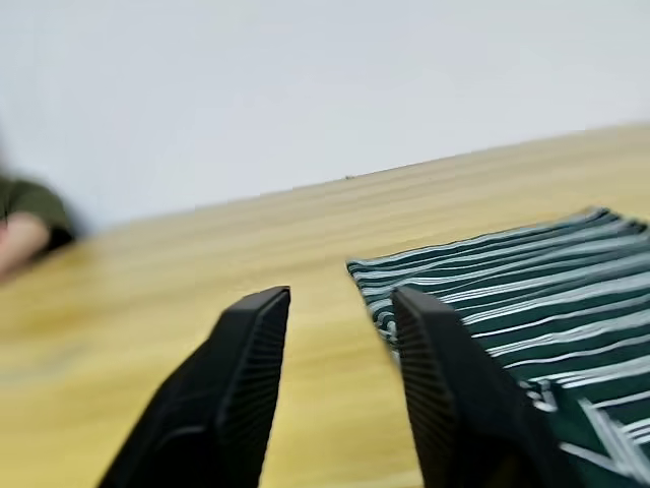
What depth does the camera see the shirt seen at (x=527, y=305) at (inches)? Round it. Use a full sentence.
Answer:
The distance between the lens and the shirt seen at (x=527, y=305) is 9 in.
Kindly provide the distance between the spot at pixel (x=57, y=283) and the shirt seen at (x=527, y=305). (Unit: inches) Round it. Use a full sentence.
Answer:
The actual distance between the spot at pixel (x=57, y=283) and the shirt seen at (x=527, y=305) is close to 26 in.
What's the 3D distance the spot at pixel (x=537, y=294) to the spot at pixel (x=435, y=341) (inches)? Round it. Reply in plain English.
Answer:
Straight-line distance, the spot at pixel (x=537, y=294) to the spot at pixel (x=435, y=341): 9 in.
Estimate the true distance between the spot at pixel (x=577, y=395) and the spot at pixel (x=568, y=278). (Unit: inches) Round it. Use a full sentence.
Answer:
A string stretched from the spot at pixel (x=577, y=395) to the spot at pixel (x=568, y=278) would measure 5 in.
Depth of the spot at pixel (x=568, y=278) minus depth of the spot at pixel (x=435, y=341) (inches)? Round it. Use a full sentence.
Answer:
The spot at pixel (x=568, y=278) sits deeper in the scene than the spot at pixel (x=435, y=341), by 8 in.
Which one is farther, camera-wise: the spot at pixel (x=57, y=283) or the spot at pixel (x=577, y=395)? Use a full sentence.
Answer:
Between the spot at pixel (x=57, y=283) and the spot at pixel (x=577, y=395), the one lying at greater depth is the spot at pixel (x=57, y=283).
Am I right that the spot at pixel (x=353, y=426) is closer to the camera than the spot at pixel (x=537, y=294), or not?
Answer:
Yes
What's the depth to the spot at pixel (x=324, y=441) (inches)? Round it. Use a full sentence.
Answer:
The estimated depth of the spot at pixel (x=324, y=441) from the camera is 7 in.
